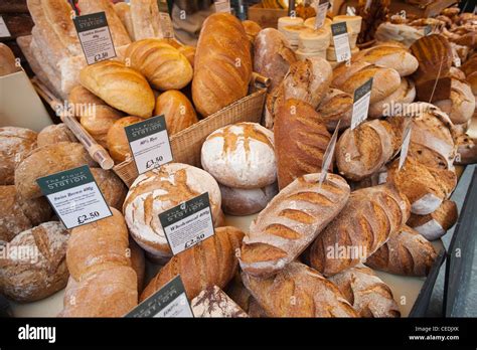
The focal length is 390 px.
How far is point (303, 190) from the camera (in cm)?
79.1
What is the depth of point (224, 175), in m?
1.01
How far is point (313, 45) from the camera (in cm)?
124.0
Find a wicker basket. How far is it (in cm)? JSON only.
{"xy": [201, 131], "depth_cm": 109.4}
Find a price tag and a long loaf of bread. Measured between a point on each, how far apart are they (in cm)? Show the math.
Price tag: pixel (74, 196), depth: about 73.1 cm
Long loaf of bread: pixel (292, 222), depth: about 74.6 cm
Gap in the image plane: about 41.5 cm
Depth gap = 74.6 - 73.1 = 1.5 cm
Distance = sqrt(gap in the image plane^2 + depth gap^2) = sqrt(41.5^2 + 1.5^2) = 41.5 cm
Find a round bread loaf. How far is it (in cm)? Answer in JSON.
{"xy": [164, 199], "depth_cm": 86.7}
